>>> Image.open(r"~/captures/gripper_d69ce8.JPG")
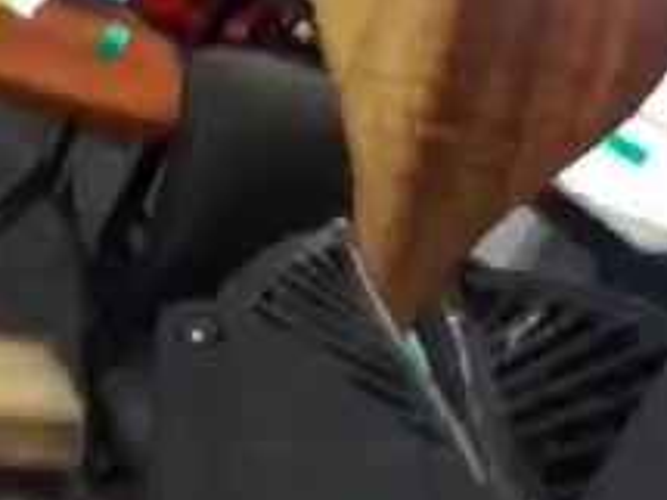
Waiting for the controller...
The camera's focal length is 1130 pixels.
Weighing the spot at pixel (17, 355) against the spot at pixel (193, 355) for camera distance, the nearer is the spot at pixel (193, 355).
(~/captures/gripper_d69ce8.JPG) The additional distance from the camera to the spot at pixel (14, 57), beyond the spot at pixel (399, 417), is one hundred twenty-four centimetres.
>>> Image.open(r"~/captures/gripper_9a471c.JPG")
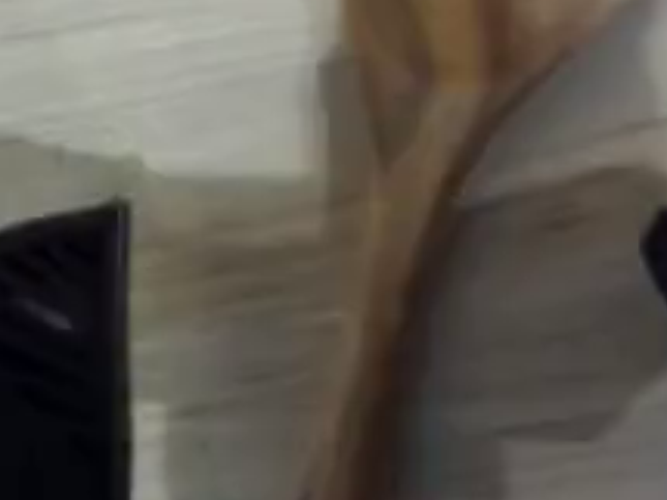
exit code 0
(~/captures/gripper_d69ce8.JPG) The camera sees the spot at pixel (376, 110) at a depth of eighteen centimetres.
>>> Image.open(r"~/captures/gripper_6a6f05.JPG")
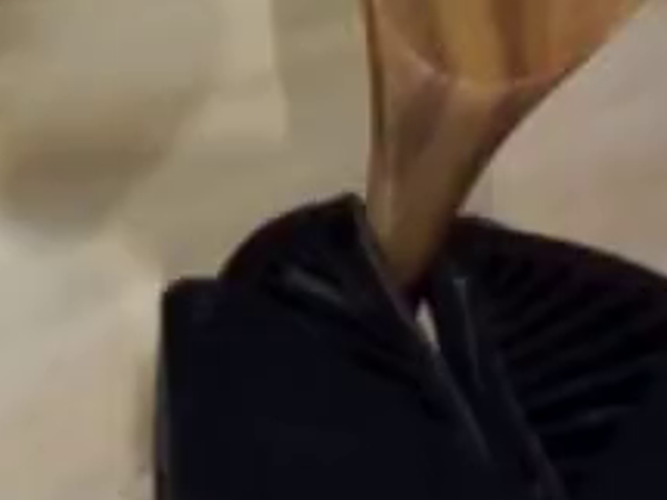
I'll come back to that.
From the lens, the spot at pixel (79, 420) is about thirty-three centimetres away.
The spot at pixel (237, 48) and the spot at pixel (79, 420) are twelve centimetres apart.
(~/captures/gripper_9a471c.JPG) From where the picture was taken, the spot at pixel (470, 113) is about twenty-two centimetres away.
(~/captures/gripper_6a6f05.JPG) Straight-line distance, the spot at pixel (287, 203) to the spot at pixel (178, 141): four centimetres.
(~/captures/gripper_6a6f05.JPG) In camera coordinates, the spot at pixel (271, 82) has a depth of thirty-five centimetres.
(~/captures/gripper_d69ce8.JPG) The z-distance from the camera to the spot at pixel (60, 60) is one hundred forty-six centimetres.
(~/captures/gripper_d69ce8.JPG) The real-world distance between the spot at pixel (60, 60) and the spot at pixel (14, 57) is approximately nine centimetres.
